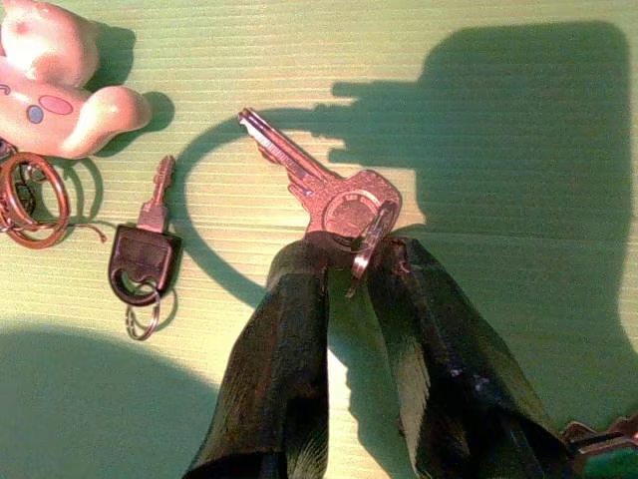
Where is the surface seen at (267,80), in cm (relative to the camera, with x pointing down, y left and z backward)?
(-4.5, 1.5, -11.9)

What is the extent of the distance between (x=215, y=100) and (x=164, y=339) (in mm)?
76

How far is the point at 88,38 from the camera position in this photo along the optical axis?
11.7 centimetres

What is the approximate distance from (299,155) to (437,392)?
74 mm

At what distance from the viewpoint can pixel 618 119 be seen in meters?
0.103

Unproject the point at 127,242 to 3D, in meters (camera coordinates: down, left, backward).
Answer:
(0.003, 0.058, -0.123)

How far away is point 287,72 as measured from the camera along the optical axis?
118 millimetres

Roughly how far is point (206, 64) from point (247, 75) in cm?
1.4

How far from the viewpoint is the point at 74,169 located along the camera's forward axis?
0.428 feet

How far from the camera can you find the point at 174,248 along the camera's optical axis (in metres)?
0.122

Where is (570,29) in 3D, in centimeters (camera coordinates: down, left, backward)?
(-5.3, -6.5, -10.4)

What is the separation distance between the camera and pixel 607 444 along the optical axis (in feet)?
0.322

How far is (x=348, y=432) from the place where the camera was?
108 millimetres

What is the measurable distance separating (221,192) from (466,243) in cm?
7.1

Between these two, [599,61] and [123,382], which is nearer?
[599,61]

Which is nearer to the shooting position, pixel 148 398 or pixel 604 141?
pixel 604 141

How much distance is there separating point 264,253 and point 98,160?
63 mm

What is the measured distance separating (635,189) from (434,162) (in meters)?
0.050

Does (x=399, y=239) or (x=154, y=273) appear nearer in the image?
(x=399, y=239)

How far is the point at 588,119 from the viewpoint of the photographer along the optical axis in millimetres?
104

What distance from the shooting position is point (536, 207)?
0.348 feet
